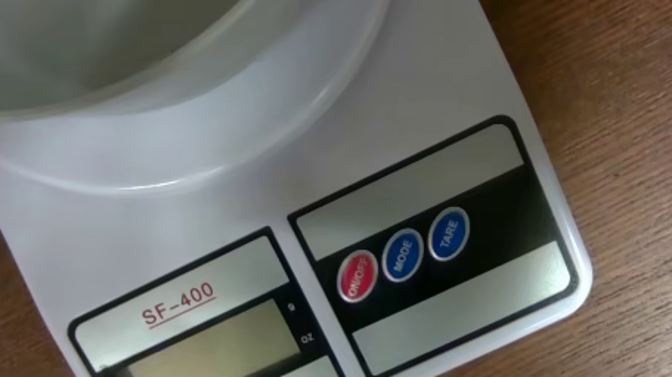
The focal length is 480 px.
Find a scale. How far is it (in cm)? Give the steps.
Position in the image: (293, 238)
Opposite edges: (44, 314), (524, 105)
Span in the image = sqrt((524 - 44)^2 + (314 - 105)^2) = 524 px
Physical span: about 15.1 cm
Depth = focal length * physical span / span in the image = 480 * 15.1 / 524 = 13.8 cm
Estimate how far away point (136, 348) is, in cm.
14.2
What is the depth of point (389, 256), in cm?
13.7
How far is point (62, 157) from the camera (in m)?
0.123
